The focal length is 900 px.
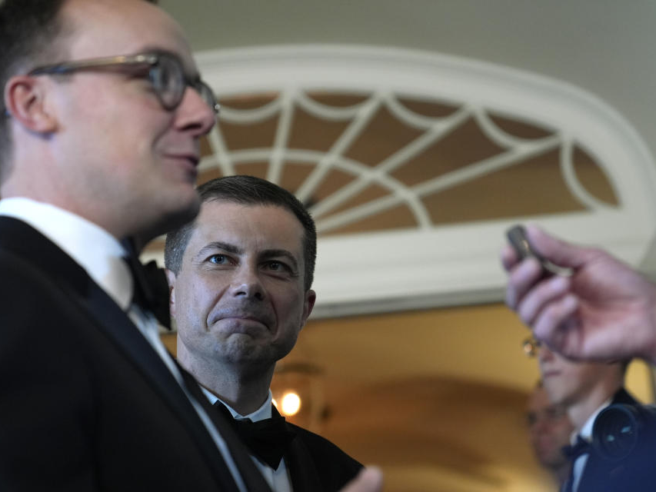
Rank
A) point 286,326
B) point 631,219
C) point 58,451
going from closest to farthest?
1. point 58,451
2. point 286,326
3. point 631,219

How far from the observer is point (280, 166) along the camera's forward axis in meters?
4.56

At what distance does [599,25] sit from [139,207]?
3.42 meters

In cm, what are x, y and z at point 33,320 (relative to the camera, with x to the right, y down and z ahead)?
(-30, 8, 91)

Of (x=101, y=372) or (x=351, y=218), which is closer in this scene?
(x=101, y=372)

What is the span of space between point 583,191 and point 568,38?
77 cm

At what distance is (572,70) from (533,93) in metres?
0.23

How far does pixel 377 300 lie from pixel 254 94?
4.07ft

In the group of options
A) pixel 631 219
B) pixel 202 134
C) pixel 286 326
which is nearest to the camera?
pixel 202 134

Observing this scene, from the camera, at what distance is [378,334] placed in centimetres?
852

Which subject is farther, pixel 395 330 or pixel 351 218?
pixel 395 330

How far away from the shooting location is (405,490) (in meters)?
12.4

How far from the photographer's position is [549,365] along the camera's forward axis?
2954 millimetres

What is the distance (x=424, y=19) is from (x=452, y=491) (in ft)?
32.3

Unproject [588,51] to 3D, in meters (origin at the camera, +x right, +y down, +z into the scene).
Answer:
(1.23, -0.92, 4.25)

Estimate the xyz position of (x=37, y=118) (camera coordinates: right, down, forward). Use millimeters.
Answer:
(-368, -161, 1130)

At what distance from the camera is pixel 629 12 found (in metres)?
3.93

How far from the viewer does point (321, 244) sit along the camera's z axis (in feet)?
14.8

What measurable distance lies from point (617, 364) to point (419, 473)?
32.3 ft

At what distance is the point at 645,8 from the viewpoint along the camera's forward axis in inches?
152

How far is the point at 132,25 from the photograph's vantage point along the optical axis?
1182 mm

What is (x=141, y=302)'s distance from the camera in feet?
3.70

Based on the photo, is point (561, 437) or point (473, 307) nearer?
point (561, 437)
